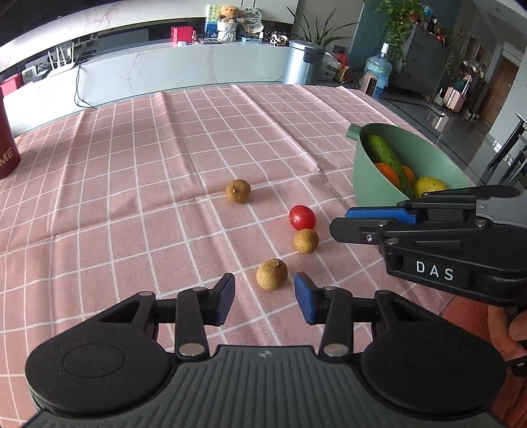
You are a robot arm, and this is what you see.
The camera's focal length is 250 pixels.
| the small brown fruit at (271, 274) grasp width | 27 millimetres. |
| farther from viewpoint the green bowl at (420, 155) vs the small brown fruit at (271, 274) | The green bowl. |
